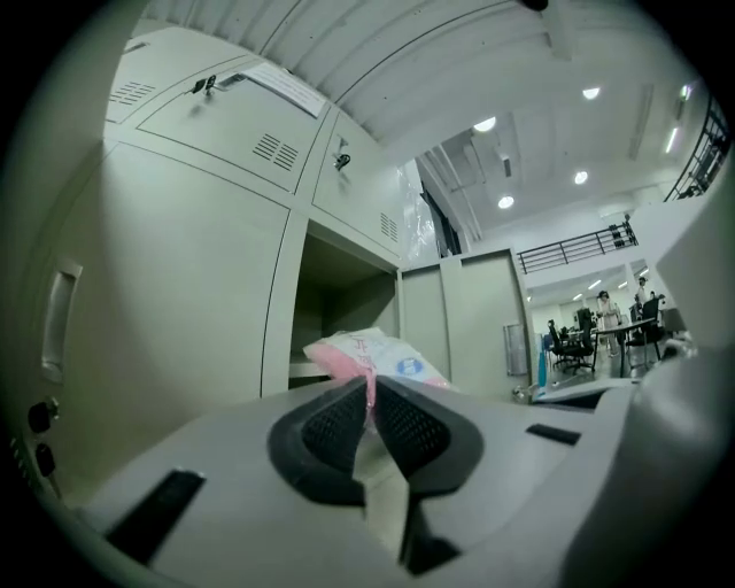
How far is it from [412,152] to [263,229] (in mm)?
1504

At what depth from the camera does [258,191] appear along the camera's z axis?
0.18 meters

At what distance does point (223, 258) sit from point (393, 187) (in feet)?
1.63

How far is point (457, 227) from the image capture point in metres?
4.79

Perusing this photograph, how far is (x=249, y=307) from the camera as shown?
15.9cm

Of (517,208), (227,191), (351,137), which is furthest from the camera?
(517,208)

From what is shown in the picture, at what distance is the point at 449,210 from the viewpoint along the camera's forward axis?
4190 mm

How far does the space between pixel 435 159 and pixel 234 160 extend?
14.297 feet

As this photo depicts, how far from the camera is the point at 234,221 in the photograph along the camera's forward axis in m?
0.16

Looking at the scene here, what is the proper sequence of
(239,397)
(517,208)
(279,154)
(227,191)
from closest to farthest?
(239,397), (227,191), (279,154), (517,208)

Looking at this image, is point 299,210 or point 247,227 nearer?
point 247,227

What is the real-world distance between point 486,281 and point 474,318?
0.08 m

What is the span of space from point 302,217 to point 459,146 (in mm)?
4772

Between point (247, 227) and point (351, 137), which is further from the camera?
point (351, 137)

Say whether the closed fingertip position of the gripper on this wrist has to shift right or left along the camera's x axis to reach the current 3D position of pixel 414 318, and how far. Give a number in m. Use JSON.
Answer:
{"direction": "right", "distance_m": 0.090}

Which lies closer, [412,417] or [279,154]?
[412,417]

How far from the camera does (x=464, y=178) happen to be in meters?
3.69

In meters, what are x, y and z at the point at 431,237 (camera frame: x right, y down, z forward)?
(0.309, -0.276, 0.806)

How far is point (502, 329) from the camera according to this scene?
0.26m

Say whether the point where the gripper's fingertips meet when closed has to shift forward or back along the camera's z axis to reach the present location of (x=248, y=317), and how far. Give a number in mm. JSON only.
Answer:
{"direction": "forward", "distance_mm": 46}

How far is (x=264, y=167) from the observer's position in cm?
19.2

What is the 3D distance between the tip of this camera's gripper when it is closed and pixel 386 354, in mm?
32

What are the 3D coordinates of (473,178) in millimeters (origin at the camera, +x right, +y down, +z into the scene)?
(2752, -3002, 3640)

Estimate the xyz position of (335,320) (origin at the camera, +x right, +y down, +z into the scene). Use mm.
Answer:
(-117, 101, 604)

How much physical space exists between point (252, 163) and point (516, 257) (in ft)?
1.52

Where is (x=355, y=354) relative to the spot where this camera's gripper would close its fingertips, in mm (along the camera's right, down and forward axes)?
(-19, -4, 25)

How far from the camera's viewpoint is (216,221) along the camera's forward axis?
0.14m
